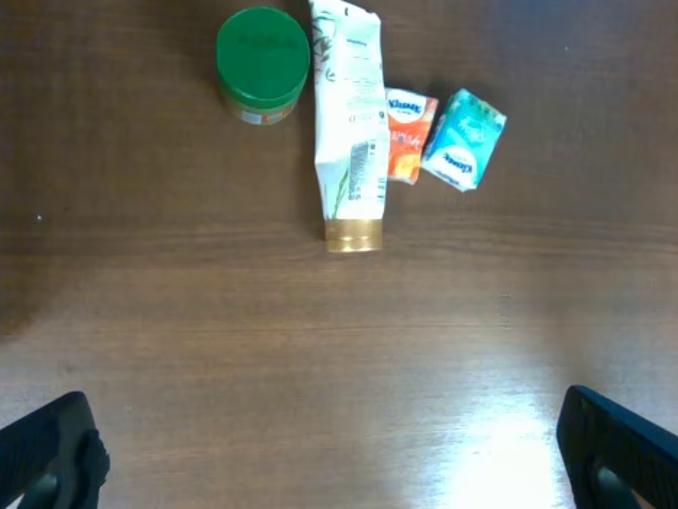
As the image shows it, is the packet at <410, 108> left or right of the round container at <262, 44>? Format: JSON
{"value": "right"}

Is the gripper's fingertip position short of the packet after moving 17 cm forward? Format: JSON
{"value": true}

